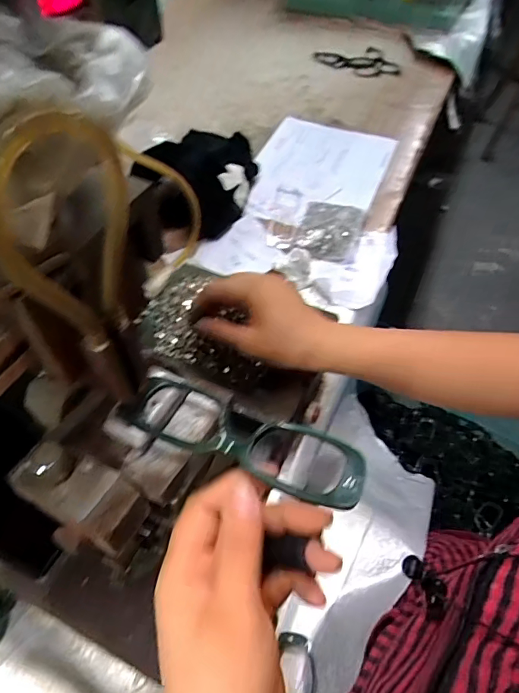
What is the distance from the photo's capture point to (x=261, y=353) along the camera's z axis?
1.351 feet

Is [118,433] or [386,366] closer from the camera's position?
[118,433]

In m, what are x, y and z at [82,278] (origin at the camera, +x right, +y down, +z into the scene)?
(-0.079, -0.030, 0.207)

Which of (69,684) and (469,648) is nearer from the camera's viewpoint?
(469,648)

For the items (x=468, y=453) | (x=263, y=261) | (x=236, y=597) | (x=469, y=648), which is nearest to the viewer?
(x=236, y=597)

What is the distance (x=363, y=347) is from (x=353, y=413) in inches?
17.31

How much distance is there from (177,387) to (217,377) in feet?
0.586

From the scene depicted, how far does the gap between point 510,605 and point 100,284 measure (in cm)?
27.5

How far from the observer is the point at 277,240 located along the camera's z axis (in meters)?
0.805

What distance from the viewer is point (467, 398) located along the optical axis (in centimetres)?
41.2

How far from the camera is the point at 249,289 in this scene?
1.356ft

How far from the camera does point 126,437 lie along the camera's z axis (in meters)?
0.278

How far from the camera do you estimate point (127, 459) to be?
276 mm

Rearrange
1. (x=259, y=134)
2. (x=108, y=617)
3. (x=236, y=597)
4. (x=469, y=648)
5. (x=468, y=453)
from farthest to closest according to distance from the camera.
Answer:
1. (x=259, y=134)
2. (x=468, y=453)
3. (x=108, y=617)
4. (x=469, y=648)
5. (x=236, y=597)

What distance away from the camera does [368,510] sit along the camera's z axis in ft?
1.971

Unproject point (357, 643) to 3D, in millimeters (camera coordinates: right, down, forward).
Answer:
(98, 295, 463)

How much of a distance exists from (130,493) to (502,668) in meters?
0.210

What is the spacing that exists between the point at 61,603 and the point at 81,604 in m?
0.016

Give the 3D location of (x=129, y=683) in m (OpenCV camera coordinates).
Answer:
(-0.104, 0.270, 0.373)

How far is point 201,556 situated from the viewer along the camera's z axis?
0.236 m

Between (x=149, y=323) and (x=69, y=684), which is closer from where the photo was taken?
(x=69, y=684)

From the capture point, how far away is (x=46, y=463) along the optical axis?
24.5 cm

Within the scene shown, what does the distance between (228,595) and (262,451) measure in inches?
8.54
